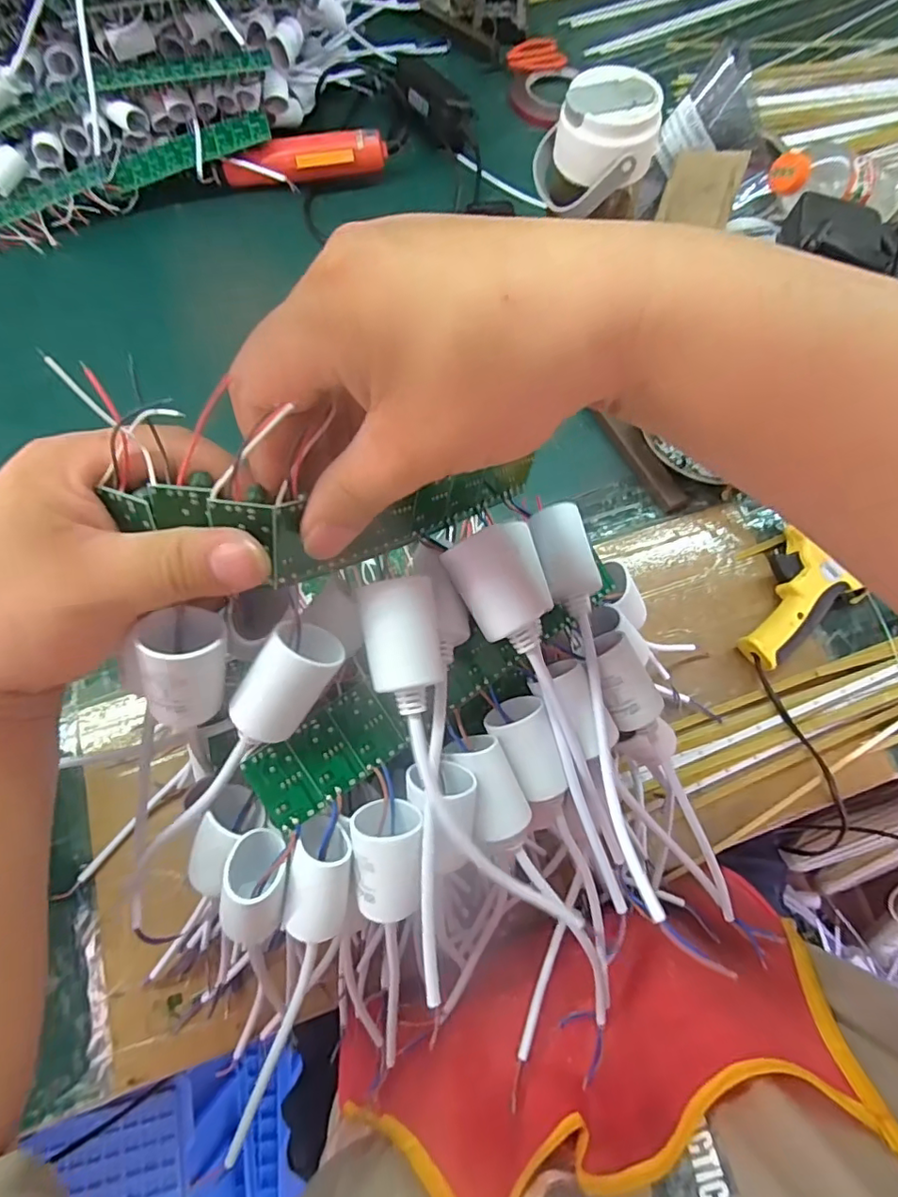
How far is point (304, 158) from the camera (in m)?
0.625
